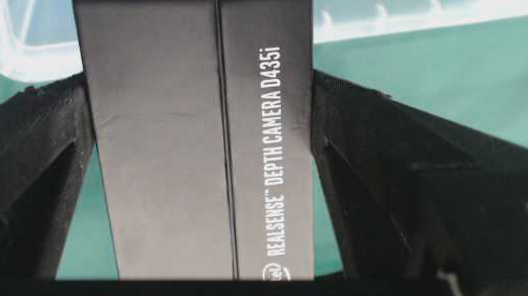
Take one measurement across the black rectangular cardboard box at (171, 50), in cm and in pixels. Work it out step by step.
Real span: about 5.2 cm
Opposite edges: (81, 50), (311, 50)
Span in pixels = 311 - 81 = 230 px
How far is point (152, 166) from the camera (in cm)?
15.8
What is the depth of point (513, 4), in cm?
35.9
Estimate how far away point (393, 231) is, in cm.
12.6
